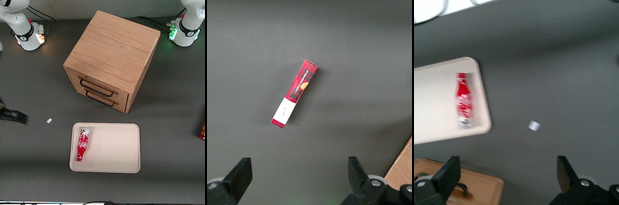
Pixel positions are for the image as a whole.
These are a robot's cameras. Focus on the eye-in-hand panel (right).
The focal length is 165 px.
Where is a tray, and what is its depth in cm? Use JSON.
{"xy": [421, 107], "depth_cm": 59.2}
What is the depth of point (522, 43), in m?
0.541
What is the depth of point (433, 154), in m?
0.614
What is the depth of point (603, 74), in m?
0.537
